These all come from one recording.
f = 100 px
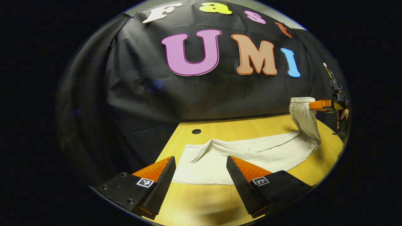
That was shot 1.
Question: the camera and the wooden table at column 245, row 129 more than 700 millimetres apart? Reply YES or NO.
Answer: NO

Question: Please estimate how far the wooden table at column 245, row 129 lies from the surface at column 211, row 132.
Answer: 186 millimetres

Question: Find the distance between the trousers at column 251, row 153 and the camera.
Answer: 298 millimetres

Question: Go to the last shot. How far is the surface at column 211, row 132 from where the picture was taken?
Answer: 511 millimetres

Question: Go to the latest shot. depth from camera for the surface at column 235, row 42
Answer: 381 millimetres

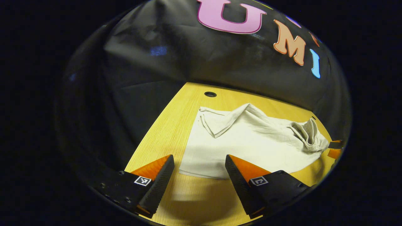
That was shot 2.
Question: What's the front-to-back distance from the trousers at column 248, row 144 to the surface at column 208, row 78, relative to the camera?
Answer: 258 millimetres

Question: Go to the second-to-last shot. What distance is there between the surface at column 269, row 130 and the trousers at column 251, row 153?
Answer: 257 millimetres

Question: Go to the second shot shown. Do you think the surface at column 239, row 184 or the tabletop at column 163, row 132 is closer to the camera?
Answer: the surface at column 239, row 184

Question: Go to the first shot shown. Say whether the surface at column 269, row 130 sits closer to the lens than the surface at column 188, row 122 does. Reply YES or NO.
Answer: YES

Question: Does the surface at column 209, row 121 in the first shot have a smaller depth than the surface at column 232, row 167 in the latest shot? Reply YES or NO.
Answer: NO

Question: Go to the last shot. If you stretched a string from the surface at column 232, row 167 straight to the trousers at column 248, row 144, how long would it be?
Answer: 108 millimetres

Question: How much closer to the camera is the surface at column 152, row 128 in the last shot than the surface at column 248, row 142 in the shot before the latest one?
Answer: 172 millimetres

